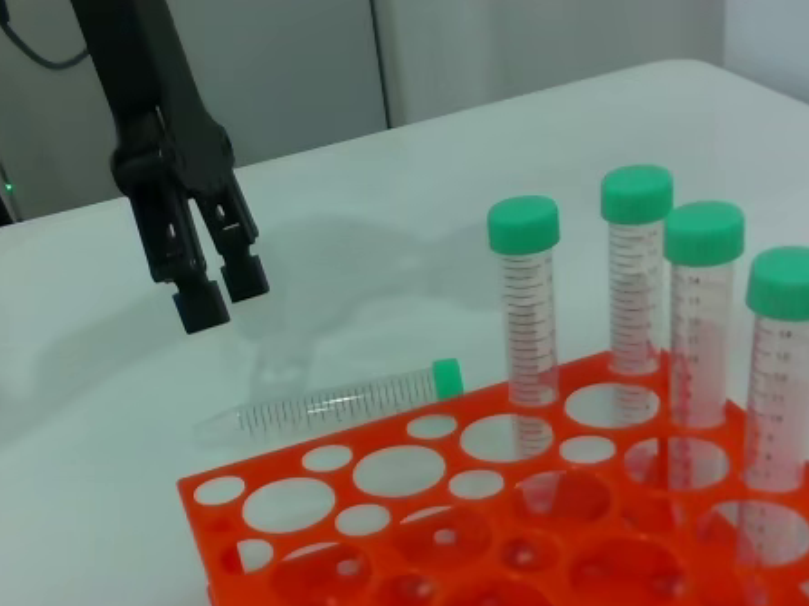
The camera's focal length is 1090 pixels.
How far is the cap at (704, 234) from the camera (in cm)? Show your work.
True size ≈ 1.9 cm
Endpoints: (704, 201), (704, 265)
Apparent size = 265 - 201 = 64 px
Depth = focal length × true size / apparent size = 1090 × 1.9 / 64 = 32.4 cm
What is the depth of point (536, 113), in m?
0.808
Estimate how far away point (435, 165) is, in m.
0.750
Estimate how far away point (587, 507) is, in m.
0.341
